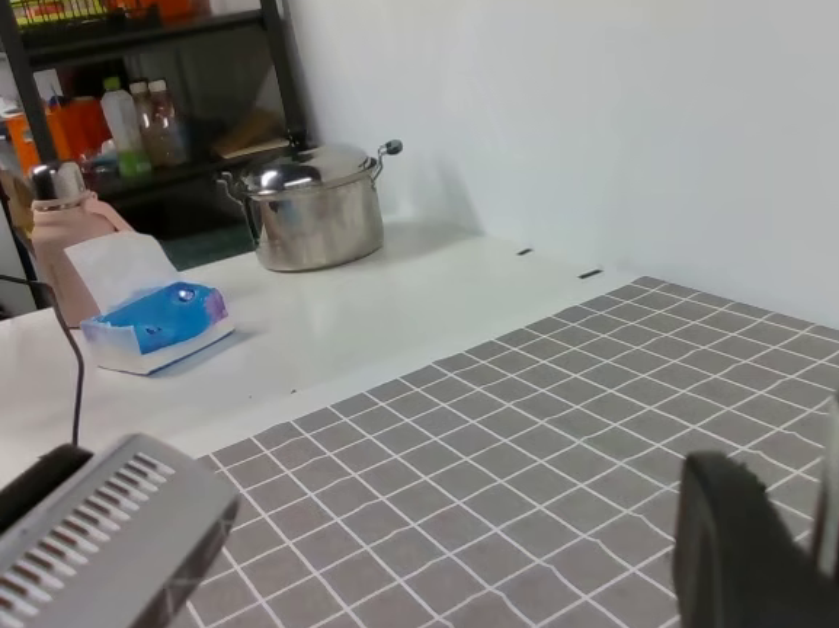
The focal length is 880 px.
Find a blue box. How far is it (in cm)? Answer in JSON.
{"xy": [153, 317], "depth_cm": 106.2}
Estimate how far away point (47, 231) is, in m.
1.19
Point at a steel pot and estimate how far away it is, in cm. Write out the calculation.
Location: (313, 208)
Edge pixels: (307, 149), (336, 265)
Size in the image = √((336 - 307)² + (265 - 149)²) = 120 px
Real size ≈ 19.8 cm
Distance from the camera = focal length · real size / size in the image = 880 · 19.8 / 120 = 145.2 cm
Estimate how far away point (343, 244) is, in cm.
137.9
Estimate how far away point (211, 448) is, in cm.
81.8
